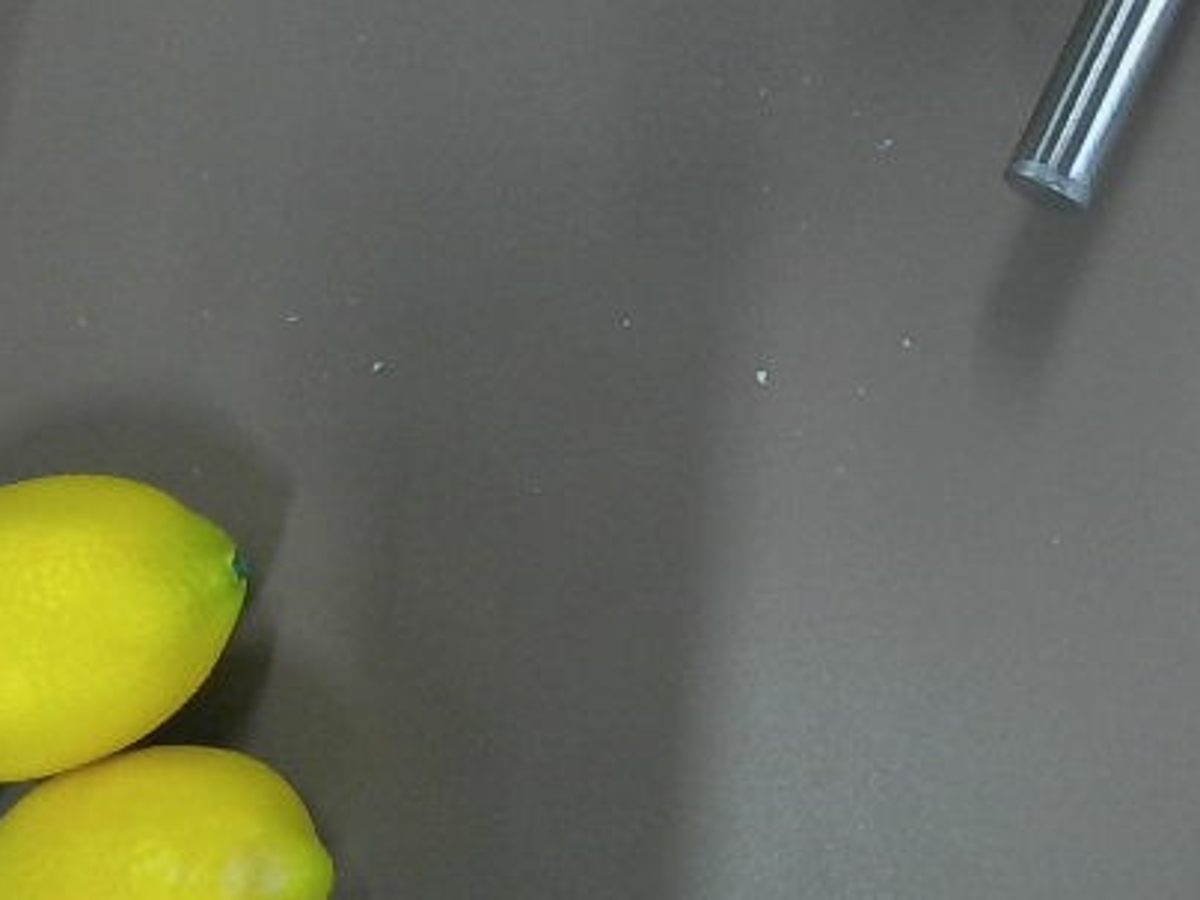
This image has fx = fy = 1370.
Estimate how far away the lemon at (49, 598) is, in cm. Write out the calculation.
Actual size ≈ 6.5 cm
Opposite edges: (49, 479), (49, 773)
Apparent size = 773 - 479 = 294 px
Distance from the camera = focal length · actual size / apparent size = 1370 · 6.5 / 294 = 30.3 cm
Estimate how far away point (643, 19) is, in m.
0.343
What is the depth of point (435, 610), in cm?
34.7
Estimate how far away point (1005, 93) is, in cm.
33.9
